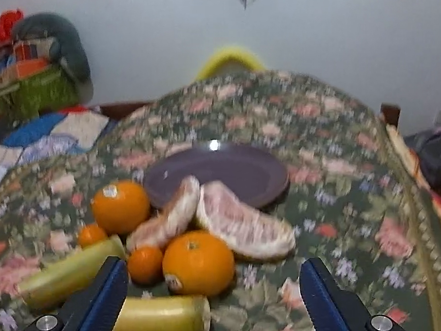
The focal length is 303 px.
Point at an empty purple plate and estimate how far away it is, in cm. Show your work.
Pixel: (216, 170)
Edges: (144, 173), (288, 175)
Size in pixels = √((288 − 144)² + (175 − 173)²) = 144 px
Physical size ≈ 19.7 cm
Distance = focal length × physical size ÷ size in pixels = 303 × 19.7 ÷ 144 = 41.5 cm
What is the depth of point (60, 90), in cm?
156.9
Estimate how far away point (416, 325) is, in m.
0.209
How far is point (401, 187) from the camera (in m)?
0.371
